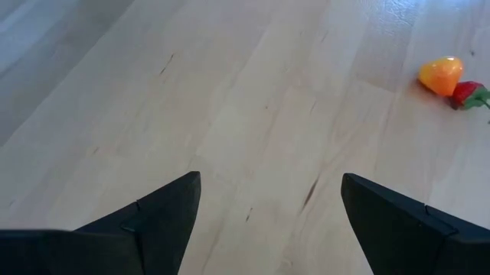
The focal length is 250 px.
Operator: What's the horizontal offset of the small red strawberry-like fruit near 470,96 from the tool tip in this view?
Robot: right: 7.5 inches
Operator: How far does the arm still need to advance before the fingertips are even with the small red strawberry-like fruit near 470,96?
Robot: 4.9 inches
